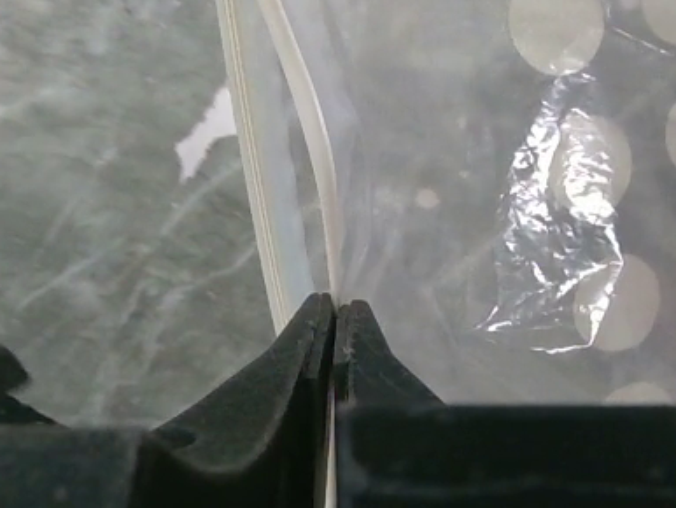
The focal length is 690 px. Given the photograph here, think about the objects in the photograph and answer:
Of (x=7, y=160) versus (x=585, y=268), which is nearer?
(x=585, y=268)

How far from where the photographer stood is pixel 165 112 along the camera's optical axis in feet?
0.835

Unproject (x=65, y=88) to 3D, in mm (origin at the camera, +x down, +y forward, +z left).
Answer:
(-63, 262, 103)

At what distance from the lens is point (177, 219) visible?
9.97 inches

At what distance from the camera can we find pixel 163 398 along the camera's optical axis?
0.834 ft

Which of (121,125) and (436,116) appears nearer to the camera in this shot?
(436,116)

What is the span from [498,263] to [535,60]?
7.0cm

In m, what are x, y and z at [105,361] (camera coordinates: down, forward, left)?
(0.040, 0.259, 0.086)

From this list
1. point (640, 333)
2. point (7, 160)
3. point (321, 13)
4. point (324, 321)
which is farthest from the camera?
point (7, 160)

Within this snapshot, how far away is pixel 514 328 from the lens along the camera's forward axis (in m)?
0.227

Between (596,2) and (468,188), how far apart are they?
7.5 cm

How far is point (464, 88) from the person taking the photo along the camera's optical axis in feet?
0.767

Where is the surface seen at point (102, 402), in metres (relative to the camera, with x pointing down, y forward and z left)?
(0.054, 0.259, 0.087)

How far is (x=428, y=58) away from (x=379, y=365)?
160mm

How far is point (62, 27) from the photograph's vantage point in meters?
0.263

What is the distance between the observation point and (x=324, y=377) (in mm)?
105

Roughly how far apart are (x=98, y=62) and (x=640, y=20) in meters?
0.194

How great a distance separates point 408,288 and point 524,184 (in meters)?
0.052

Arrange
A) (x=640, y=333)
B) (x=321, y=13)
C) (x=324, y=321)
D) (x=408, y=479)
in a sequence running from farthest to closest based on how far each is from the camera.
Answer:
1. (x=321, y=13)
2. (x=640, y=333)
3. (x=324, y=321)
4. (x=408, y=479)

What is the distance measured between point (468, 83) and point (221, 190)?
9.5cm

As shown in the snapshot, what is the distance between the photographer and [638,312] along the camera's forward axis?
8.61 inches

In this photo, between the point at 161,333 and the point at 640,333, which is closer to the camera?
the point at 640,333

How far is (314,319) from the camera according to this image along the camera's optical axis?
12.6cm
